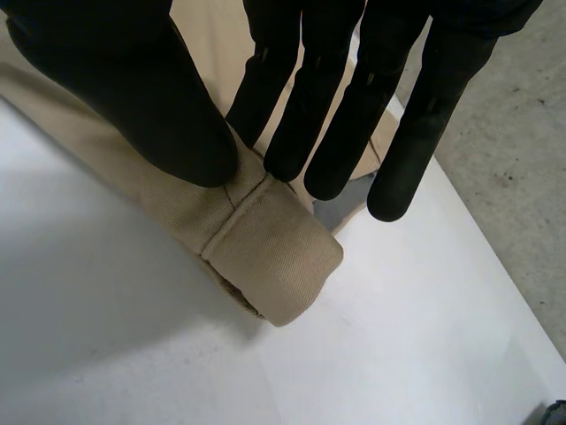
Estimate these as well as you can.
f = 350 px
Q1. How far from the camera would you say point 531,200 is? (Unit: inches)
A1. The range from the camera to point 531,200 is 21 inches.

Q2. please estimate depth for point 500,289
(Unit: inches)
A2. Looking through the camera, point 500,289 is about 20 inches away.

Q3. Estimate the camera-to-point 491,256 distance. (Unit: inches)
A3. The distance from the camera to point 491,256 is 21 inches.

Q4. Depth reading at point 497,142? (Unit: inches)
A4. From where the picture was taken, point 497,142 is about 22 inches away.

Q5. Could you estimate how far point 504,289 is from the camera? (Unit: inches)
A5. The estimated depth of point 504,289 from the camera is 20 inches.

